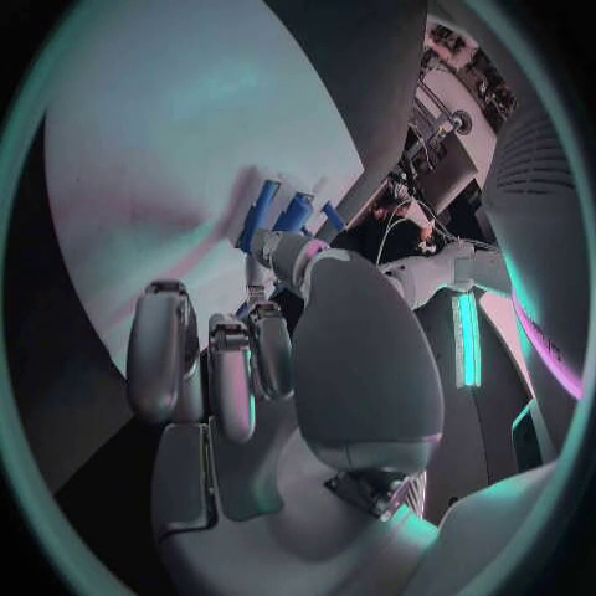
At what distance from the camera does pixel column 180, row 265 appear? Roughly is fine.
Maybe 109 millimetres.
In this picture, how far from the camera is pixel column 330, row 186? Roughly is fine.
Its depth is about 221 millimetres.
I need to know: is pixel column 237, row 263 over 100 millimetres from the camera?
Yep
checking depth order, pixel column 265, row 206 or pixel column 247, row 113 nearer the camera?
Pixel column 247, row 113 is in front.
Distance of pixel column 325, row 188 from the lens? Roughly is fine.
The depth is 212 millimetres.
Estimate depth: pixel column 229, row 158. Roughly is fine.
Somewhere near 80 millimetres.
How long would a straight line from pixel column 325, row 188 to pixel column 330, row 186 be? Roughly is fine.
Straight line: 15 millimetres.
